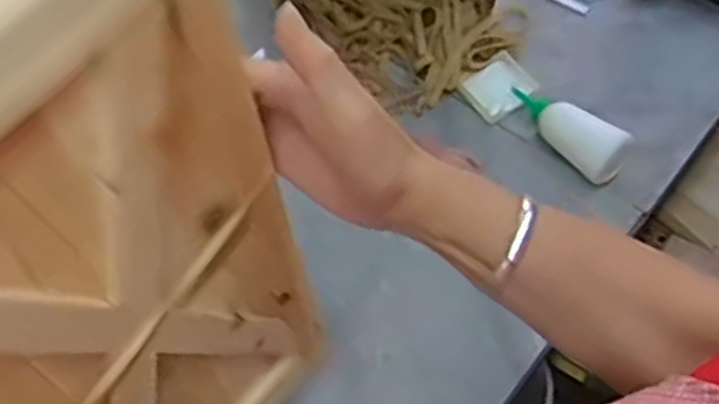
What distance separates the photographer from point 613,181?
891 millimetres

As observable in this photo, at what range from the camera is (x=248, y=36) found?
114.8 cm

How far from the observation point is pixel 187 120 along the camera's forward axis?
395 millimetres

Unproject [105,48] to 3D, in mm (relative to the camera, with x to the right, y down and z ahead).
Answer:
(-104, -63, 340)

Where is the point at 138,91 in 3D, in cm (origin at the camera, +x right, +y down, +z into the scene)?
(-9.7, -4.9, 36.6)

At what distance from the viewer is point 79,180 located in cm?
37.0

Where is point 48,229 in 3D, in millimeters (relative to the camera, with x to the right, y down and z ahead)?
(-140, 12, 374)

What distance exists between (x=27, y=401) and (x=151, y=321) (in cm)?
7.4

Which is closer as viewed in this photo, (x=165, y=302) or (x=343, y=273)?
(x=165, y=302)

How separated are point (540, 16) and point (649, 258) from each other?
2.095 feet

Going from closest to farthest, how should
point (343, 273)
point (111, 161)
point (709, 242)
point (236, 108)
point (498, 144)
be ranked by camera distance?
point (111, 161) → point (236, 108) → point (343, 273) → point (498, 144) → point (709, 242)

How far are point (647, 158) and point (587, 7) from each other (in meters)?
0.242

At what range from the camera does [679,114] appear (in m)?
0.935

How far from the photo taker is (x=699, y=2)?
99.8 cm

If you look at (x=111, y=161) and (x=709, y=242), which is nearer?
(x=111, y=161)

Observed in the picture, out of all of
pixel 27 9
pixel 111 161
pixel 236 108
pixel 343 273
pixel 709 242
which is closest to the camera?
pixel 27 9

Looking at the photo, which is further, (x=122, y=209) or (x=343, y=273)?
(x=343, y=273)

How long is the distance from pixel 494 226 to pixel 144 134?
187 millimetres

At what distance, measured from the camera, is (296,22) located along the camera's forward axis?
382mm

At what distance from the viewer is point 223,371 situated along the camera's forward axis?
576 millimetres

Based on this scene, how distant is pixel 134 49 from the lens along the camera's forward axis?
1.148ft

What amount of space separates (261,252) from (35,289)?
0.166 meters

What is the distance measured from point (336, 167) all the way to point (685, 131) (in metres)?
0.635
